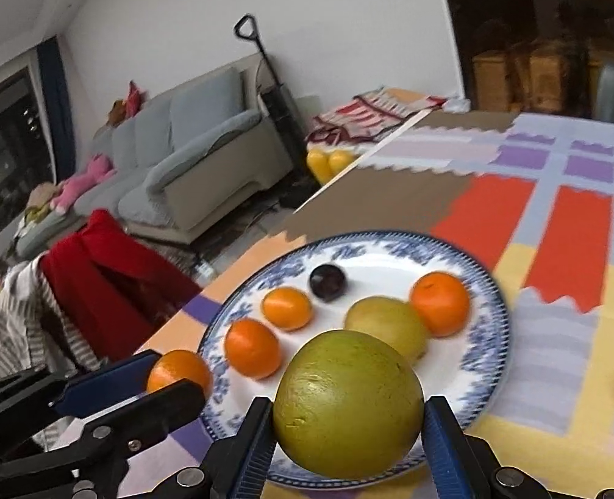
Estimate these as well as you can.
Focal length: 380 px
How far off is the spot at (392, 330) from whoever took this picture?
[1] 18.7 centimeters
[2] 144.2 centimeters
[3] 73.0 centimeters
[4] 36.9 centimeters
1
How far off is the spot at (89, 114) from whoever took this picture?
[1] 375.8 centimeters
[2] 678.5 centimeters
1
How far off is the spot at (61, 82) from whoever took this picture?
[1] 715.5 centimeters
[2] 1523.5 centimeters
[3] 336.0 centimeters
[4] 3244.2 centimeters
3
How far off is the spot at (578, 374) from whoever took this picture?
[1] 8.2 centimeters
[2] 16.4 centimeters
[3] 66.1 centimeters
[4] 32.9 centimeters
2
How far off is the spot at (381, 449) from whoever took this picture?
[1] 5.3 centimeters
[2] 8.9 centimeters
2
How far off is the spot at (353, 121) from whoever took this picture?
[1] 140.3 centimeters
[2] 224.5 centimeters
1
